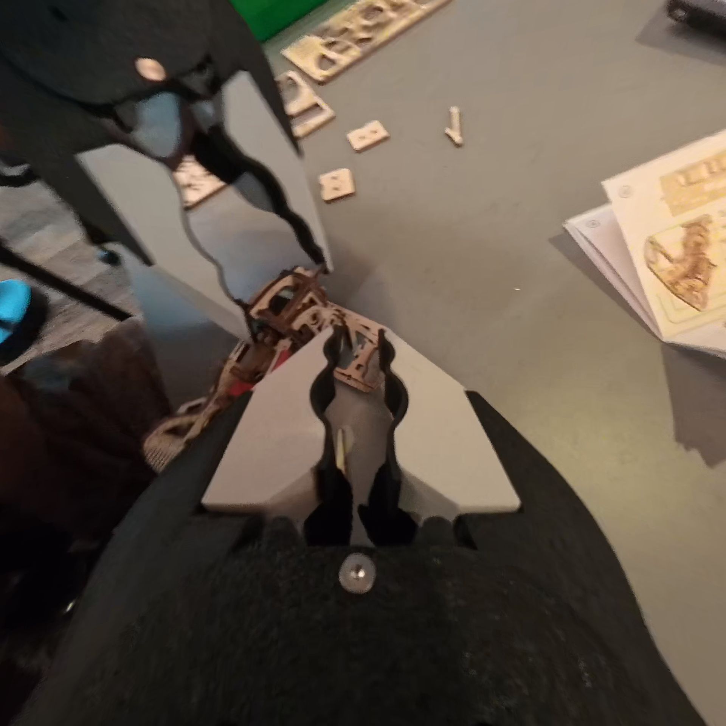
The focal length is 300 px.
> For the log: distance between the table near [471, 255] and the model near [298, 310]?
~4.8in
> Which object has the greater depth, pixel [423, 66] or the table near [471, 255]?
The farther one is pixel [423, 66].
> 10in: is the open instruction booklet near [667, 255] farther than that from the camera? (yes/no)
no
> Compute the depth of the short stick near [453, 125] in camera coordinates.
The short stick near [453, 125] sits about 9.7in away.
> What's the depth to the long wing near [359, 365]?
7.2in or so.
